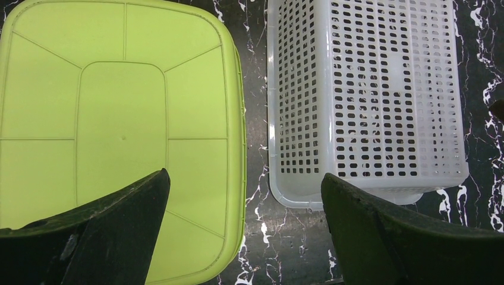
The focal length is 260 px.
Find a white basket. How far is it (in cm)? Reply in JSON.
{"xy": [364, 117], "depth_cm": 29.8}
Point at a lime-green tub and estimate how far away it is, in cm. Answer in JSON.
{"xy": [121, 94], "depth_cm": 26.5}
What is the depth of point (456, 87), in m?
0.32
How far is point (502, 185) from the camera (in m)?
0.45
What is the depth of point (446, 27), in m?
0.33
